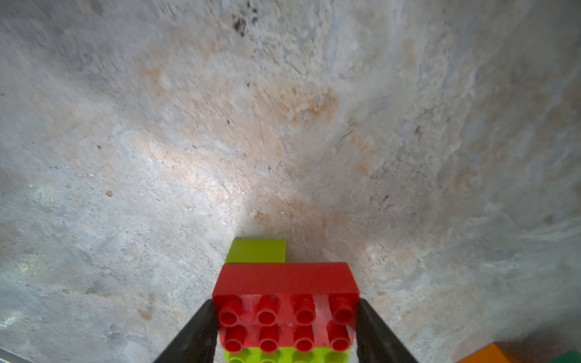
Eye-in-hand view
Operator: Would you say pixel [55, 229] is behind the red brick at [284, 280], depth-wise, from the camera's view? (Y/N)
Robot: Y
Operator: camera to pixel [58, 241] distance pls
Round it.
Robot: 13 cm
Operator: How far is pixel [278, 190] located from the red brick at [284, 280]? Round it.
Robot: 4 cm
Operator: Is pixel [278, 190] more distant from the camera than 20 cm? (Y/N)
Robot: N
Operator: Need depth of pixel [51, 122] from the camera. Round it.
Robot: 11 cm
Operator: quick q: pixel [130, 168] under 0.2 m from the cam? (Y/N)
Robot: Y
